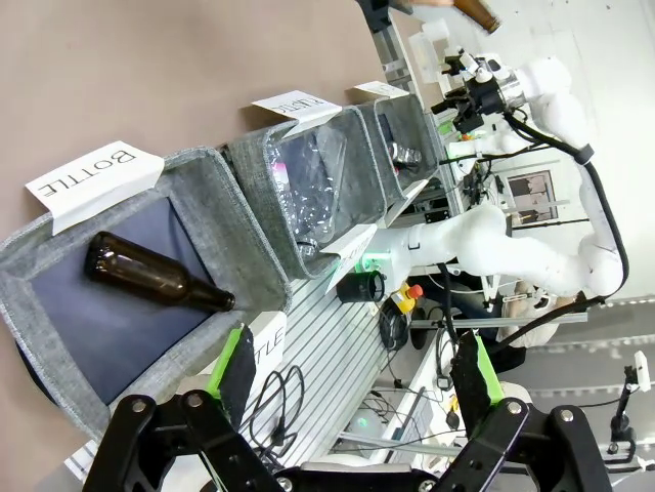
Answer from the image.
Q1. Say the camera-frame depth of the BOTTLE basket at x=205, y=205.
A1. Close to 45.5 centimeters.

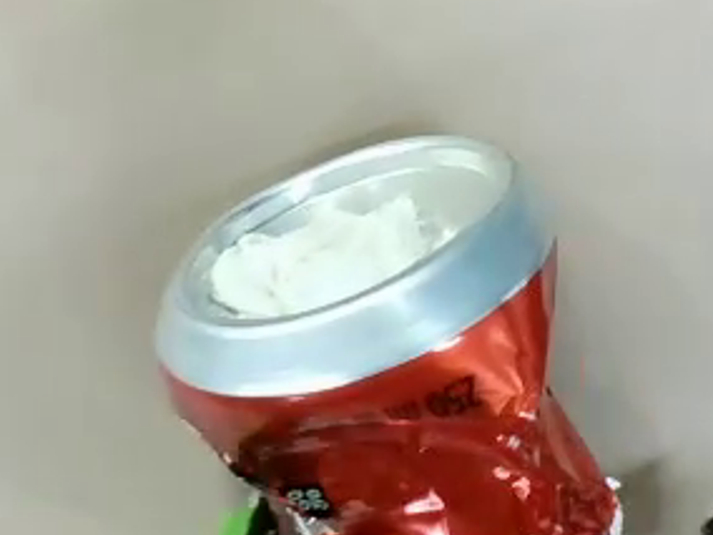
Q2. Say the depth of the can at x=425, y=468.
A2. Close to 10.8 centimeters.

